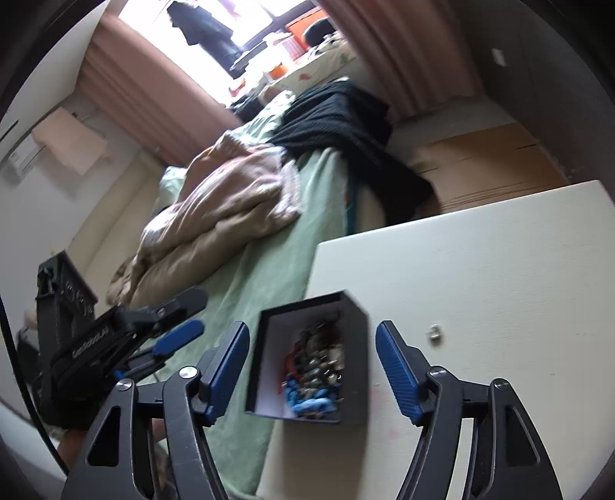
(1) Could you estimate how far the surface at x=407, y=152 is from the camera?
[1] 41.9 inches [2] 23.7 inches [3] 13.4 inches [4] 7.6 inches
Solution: [1]
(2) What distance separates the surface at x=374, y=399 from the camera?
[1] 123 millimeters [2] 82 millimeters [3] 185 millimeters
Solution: [3]
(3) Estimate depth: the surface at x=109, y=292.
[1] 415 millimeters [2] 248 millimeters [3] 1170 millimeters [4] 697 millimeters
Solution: [3]
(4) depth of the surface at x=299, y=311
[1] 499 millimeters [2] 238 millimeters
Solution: [2]
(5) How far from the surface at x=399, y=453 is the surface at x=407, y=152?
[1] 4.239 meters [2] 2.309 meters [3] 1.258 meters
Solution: [3]
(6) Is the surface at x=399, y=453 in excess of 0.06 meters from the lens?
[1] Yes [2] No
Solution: [1]
